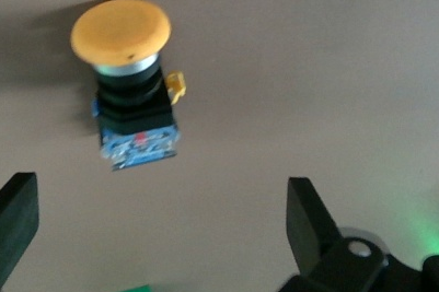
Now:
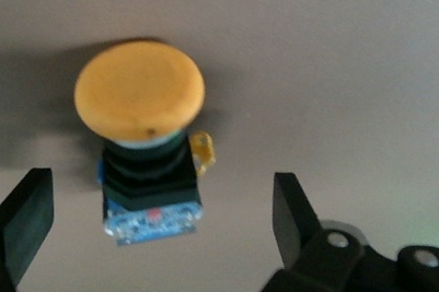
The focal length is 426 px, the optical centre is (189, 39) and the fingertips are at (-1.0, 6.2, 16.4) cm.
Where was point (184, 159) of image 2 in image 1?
[160, 87]
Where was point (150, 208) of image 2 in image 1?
[137, 132]
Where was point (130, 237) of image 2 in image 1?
[123, 162]
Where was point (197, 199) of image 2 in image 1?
[174, 123]
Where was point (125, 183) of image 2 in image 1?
[115, 110]
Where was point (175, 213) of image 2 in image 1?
[158, 137]
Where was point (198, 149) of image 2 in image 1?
[172, 84]
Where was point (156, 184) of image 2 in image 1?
[140, 110]
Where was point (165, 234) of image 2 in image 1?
[152, 158]
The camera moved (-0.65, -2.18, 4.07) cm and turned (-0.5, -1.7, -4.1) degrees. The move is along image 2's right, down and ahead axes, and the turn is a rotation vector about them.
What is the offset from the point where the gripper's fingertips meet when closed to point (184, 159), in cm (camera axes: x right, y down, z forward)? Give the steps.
Same point in image 1: (160, 87)
Lens distortion: small
With the camera's turn undone = (160, 87) rotated by (0.5, 1.7, 4.1) degrees = (169, 81)
Shift in y = 81 - 159 = -78 px
Pixels from centre = 81 - 39 = 42 px
Depth = (focal length × move down - pixels from centre × move ahead) / shift = (426 × (-2.18) - 42 × 4.07) / (-78) = (-928.68 - 170.94) / (-78) = -1099.62 / (-78) = 14.1 cm
Right of the camera = (x - centre x) × depth / focal length = (184 - 189) × 14.1 / 426 = -0.2 cm
Down from the camera = (y - centre y) × depth / focal length = (159 - 39) × 14.1 / 426 = 4.0 cm
Offset = (right, down, depth) - fingertips = (-0.2, 4.0, 14.1) - (-1.0, 6.2, 16.4) = (0.8, -2.2, -2.3) cm
Is that point where the fingertips would close? no
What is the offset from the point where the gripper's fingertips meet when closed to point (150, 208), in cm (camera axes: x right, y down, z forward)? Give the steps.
Same point in image 1: (137, 132)
Lens distortion: small
With the camera's turn undone = (137, 132) rotated by (0.5, 1.7, 4.1) degrees = (144, 124)
Shift in y = 124 - 208 = -84 px
Pixels from centre = 124 - 39 = 85 px
Depth = (focal length × move down - pixels from centre × move ahead) / shift = (426 × (-2.18) - 85 × 4.07) / (-84) = (-928.68 - 345.95) / (-84) = -1274.63 / (-84) = 15.2 cm
Right of the camera = (x - centre x) × depth / focal length = (150 - 189) × 15.2 / 426 = -1.4 cm
Down from the camera = (y - centre y) × depth / focal length = (208 - 39) × 15.2 / 426 = 6.0 cm
Offset = (right, down, depth) - fingertips = (-1.4, 6.0, 15.2) - (-1.0, 6.2, 16.4) = (-0.4, -0.2, -1.2) cm
Is that point where the fingertips would close? yes
